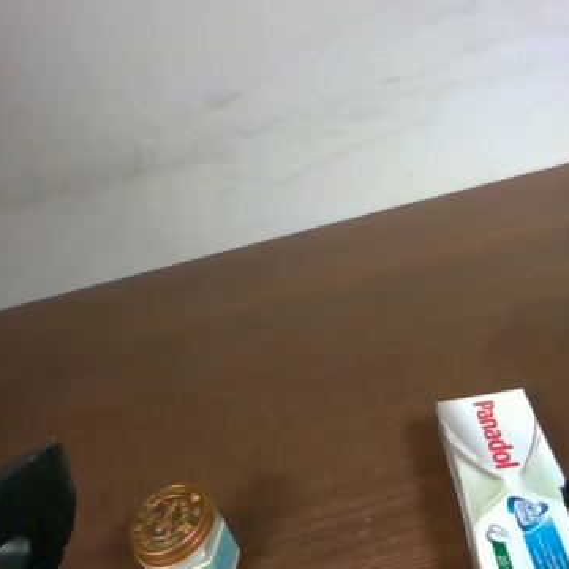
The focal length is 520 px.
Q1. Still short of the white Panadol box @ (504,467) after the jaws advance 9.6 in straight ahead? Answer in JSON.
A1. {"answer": false}

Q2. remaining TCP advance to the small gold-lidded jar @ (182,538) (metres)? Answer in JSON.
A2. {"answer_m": 0.09}

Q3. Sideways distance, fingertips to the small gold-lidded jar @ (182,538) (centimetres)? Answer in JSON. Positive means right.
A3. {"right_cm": -6}

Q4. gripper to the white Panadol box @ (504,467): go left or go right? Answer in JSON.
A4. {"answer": "right"}

